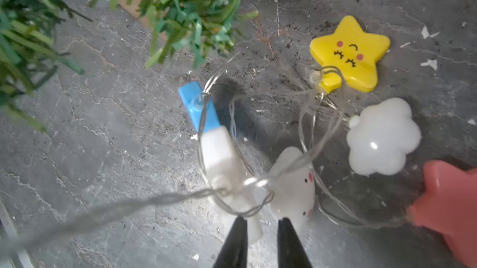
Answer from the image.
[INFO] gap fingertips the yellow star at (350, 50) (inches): 5.2
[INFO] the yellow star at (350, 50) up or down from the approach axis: up
